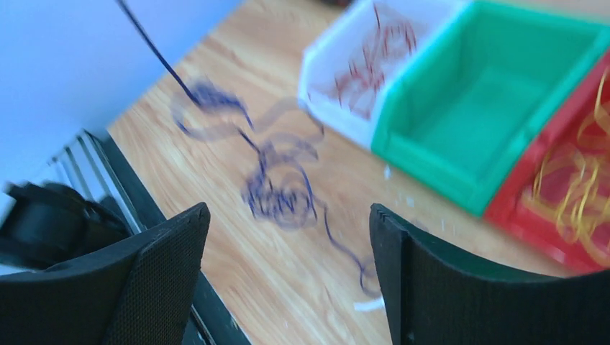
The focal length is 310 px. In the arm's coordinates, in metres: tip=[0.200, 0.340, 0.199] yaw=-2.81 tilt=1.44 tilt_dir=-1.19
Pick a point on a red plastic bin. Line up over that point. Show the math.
Red plastic bin: pixel (509, 213)
Spot straight below the gripper: (359, 288)
Gap right in the image ≈ 0.132 m
Gap up in the image ≈ 0.038 m
Image right, in the arm's axes = (cos(yaw), sin(yaw)) = (cos(-2.81), sin(-2.81)) = (-0.946, -0.326)
Image up, in the arm's axes = (-sin(yaw), cos(yaw)) = (0.326, -0.946)
Move = gap right * image right + gap up * image up = 0.132 * (-0.946, -0.326) + 0.038 * (0.326, -0.946) = (-0.112, -0.079) m
New position = tip + move = (0.200, 0.340) + (-0.112, -0.079) = (0.088, 0.261) m
Distance to move = sqrt((-0.112)^2 + (-0.079)^2) = 0.137 m
Lined up to begin with (within 0.02 m)? 0.137 >= 0.02, so no
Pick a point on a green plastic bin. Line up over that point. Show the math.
Green plastic bin: pixel (479, 93)
Spot straight below the gripper: (359, 288)
Gap right in the image ≈ 0.156 m
Gap up in the image ≈ 0.196 m
Image right, in the arm's axes = (cos(yaw), sin(yaw)) = (cos(-2.81), sin(-2.81)) = (-0.946, -0.326)
Image up, in the arm's axes = (-sin(yaw), cos(yaw)) = (0.326, -0.946)
Move = gap right * image right + gap up * image up = 0.156 * (-0.946, -0.326) + 0.196 * (0.326, -0.946) = (-0.084, -0.236) m
New position = tip + move = (0.200, 0.340) + (-0.084, -0.236) = (0.116, 0.104) m
Distance to move = sqrt((-0.084)^2 + (-0.236)^2) = 0.251 m
Lined up to begin with (within 0.02 m)? 0.251 >= 0.02, so no
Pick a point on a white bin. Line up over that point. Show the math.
White bin: pixel (362, 50)
Spot straight below the gripper: (359, 288)
Gap right in the image ≈ 0.040 m
Gap up in the image ≈ 0.279 m
Image right, in the arm's axes = (cos(yaw), sin(yaw)) = (cos(-2.81), sin(-2.81)) = (-0.946, -0.326)
Image up, in the arm's axes = (-sin(yaw), cos(yaw)) = (0.326, -0.946)
Move = gap right * image right + gap up * image up = 0.040 * (-0.946, -0.326) + 0.279 * (0.326, -0.946) = (0.053, -0.277) m
New position = tip + move = (0.200, 0.340) + (0.053, -0.277) = (0.253, 0.063) m
Distance to move = sqrt(0.053^2 + (-0.277)^2) = 0.282 m
Lined up to begin with (within 0.02 m)? 0.282 >= 0.02, so no
